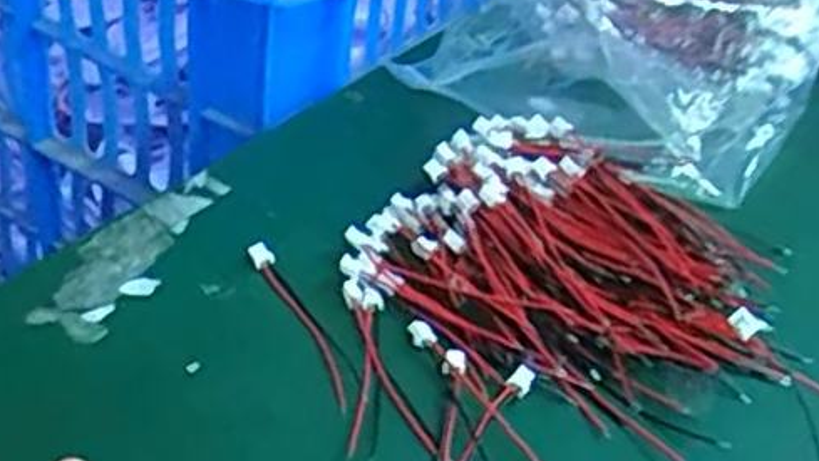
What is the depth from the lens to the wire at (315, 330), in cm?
31.1
